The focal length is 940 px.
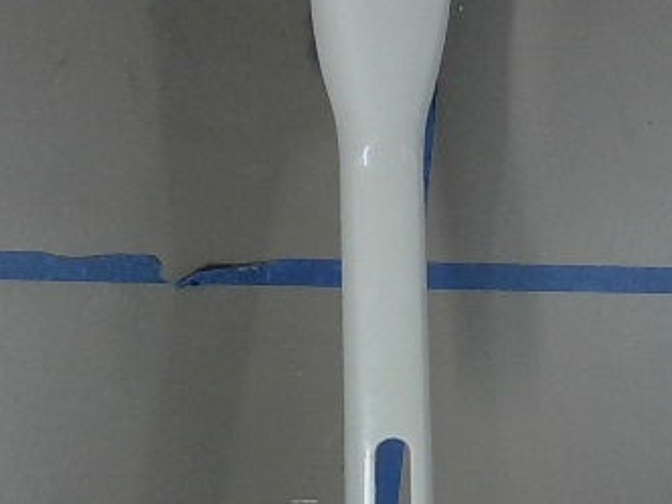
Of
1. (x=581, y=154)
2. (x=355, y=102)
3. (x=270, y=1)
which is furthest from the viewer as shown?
(x=581, y=154)

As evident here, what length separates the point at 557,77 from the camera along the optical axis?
0.310 m

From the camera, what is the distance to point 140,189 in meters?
0.306

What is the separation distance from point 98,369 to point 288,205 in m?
0.087

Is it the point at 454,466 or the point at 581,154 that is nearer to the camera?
the point at 581,154

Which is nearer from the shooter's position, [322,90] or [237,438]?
[322,90]

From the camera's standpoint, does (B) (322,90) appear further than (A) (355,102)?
Yes

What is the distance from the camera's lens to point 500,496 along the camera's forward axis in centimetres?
35.4

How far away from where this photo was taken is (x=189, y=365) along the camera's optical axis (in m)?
0.325

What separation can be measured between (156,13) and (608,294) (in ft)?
0.597

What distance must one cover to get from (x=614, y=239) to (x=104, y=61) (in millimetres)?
182

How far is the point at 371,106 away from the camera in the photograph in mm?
253

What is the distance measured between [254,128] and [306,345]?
0.255ft

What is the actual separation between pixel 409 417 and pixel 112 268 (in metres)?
0.118

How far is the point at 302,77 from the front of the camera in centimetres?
30.1

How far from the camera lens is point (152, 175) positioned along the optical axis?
30.5cm

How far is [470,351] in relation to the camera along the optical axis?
335 mm

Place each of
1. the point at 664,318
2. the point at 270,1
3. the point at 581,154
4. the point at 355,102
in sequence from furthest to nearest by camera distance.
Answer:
1. the point at 664,318
2. the point at 581,154
3. the point at 270,1
4. the point at 355,102

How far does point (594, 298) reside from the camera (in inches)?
13.18

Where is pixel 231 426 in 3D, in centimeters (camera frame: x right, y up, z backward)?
(-3.7, -6.2, -33.3)

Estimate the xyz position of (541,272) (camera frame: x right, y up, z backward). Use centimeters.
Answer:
(7.3, -0.7, -33.0)

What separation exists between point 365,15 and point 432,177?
7.9cm

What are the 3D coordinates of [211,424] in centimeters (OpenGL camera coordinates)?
(-4.4, -6.1, -33.2)
